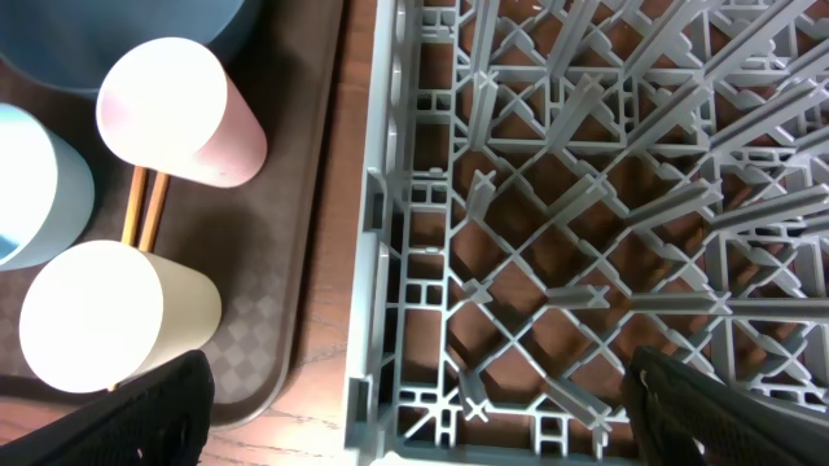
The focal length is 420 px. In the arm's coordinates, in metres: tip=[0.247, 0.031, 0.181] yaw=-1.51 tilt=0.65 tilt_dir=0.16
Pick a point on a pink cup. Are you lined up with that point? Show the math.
Pink cup: at (179, 127)
Where the gripper would land if lowered straight down: (432, 344)
Error right in the image ≈ -0.136 m
Error up in the image ≈ 0.118 m
Image right, in the arm's axes = (cos(yaw), sin(yaw)) = (cos(-1.51), sin(-1.51)) = (0.061, -0.998)
Image up, in the arm's axes = (-sin(yaw), cos(yaw)) = (0.998, 0.061)
Move = error right × image right + error up × image up = -0.136 × (0.061, -0.998) + 0.118 × (0.998, 0.061) = (0.109, 0.143) m
New position = tip + move = (0.247, 0.031) + (0.109, 0.143) = (0.356, 0.174) m
Length of the move = √(0.109² + 0.143²) = 0.180 m
Lined up (within 0.02 m)? 0.180 ≥ 0.02, so no
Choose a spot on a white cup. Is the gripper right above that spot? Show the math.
White cup: at (122, 310)
Where the gripper would land if lowered straight down: (432, 344)
Error right in the image ≈ -0.158 m
Error up in the image ≈ 0.020 m
Image right, in the arm's axes = (cos(yaw), sin(yaw)) = (cos(-1.51), sin(-1.51)) = (0.061, -0.998)
Image up, in the arm's axes = (-sin(yaw), cos(yaw)) = (0.998, 0.061)
Move = error right × image right + error up × image up = -0.158 × (0.061, -0.998) + 0.020 × (0.998, 0.061) = (0.010, 0.159) m
New position = tip + move = (0.247, 0.031) + (0.010, 0.159) = (0.257, 0.190) m
Length of the move = √(0.010² + 0.159²) = 0.159 m
Lined up (within 0.02 m)? 0.159 ≥ 0.02, so no
